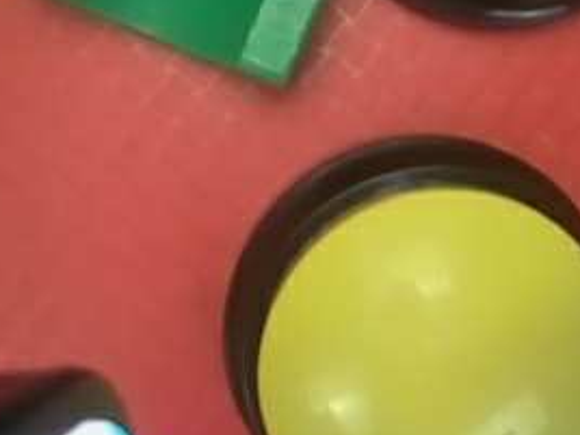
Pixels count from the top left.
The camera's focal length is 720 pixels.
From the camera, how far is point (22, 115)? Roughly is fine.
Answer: 163 millimeters
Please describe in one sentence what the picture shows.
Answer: The picture shows a close view of a red surface bearing a round, glossy yellow object with a black rim, part of a green object at the top, and dark objects partly visible at the edges.
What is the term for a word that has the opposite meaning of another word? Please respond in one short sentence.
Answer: Such a word is called an antonym.
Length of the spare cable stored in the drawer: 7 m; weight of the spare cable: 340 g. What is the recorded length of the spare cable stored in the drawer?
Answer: It is 7 m.
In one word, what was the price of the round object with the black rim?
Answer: Unknown
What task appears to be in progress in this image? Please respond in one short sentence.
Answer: The task is not certain, but the camera may be positioned for pressing or handling one of the objects on the surface.
